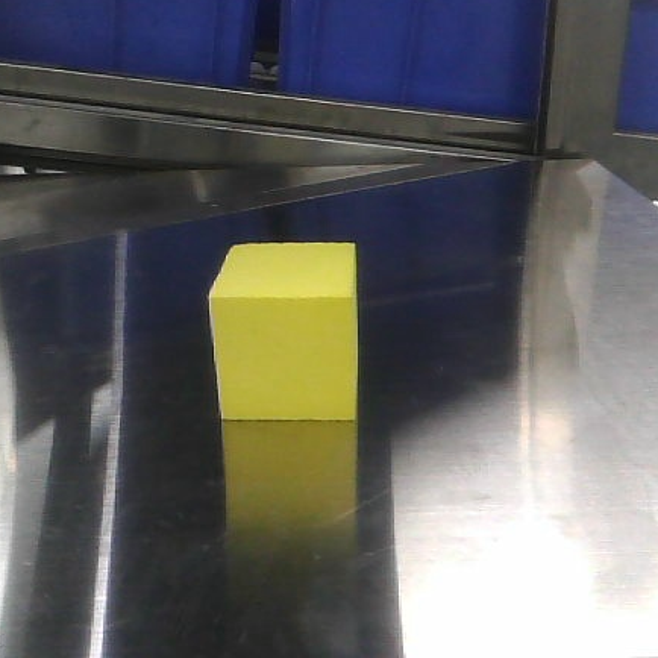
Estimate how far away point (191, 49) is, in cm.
78.1
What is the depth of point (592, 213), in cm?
74.9
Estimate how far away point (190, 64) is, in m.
0.786
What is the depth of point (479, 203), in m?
0.832
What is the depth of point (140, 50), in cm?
77.8
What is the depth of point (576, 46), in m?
0.699
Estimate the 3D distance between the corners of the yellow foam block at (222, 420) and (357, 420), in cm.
5.9
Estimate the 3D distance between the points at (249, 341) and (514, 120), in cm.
56.7
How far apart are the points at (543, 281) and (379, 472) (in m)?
0.524
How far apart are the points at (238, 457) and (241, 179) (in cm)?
44.2
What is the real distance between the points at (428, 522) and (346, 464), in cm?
6.9
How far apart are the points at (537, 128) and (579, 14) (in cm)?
11.8
